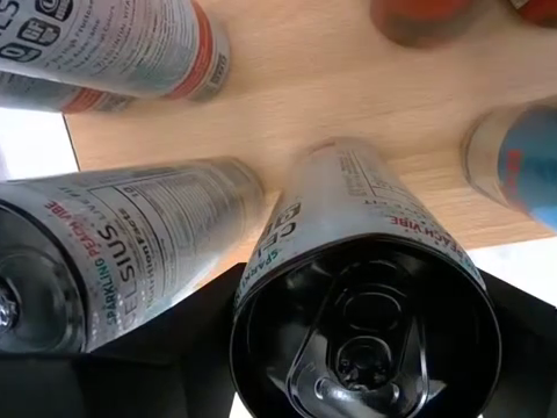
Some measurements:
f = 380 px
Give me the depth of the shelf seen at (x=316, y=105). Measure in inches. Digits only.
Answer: 8.6
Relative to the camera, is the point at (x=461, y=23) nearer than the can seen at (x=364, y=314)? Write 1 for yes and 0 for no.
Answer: 0
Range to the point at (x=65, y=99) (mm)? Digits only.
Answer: 185
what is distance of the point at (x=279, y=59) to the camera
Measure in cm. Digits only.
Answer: 21.9
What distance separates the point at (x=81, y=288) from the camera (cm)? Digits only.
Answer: 8.9
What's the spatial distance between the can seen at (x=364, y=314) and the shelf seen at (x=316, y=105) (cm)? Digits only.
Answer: 16.6
